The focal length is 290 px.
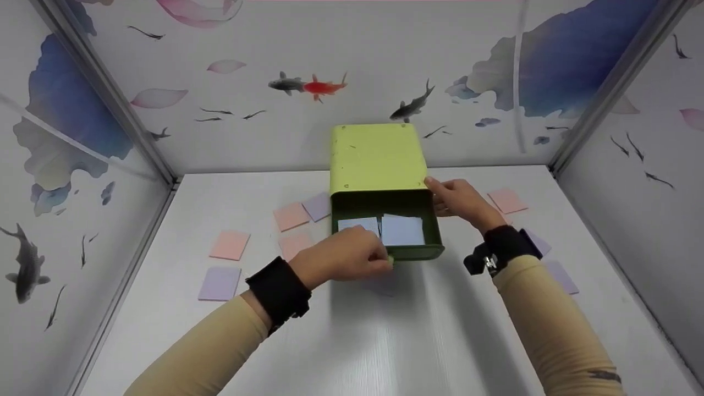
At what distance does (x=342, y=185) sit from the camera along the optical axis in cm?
55.1

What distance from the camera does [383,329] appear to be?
590mm

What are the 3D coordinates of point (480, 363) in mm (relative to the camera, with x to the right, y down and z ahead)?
(253, 313, 553)

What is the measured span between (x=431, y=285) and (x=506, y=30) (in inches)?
22.72

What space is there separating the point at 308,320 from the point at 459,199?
37.9cm

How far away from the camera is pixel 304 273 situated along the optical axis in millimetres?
352

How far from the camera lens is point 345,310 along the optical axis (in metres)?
0.615

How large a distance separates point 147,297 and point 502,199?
35.74 inches

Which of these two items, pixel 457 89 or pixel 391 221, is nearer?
pixel 391 221

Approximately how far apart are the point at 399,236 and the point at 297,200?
0.365 meters

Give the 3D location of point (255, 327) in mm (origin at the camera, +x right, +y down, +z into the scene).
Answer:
(-98, 141, 315)

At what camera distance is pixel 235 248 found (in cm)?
72.5

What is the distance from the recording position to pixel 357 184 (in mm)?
551

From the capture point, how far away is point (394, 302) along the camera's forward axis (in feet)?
2.070

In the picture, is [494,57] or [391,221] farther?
[494,57]

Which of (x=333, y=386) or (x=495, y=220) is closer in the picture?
(x=495, y=220)

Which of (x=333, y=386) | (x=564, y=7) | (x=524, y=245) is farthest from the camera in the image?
(x=564, y=7)

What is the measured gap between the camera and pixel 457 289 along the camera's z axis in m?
0.647

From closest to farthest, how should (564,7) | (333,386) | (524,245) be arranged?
(524,245), (333,386), (564,7)

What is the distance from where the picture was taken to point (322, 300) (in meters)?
0.627

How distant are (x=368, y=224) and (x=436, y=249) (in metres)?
0.135

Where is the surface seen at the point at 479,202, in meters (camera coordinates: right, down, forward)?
(0.219, 0.009, 0.482)

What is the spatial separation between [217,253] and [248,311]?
0.454m
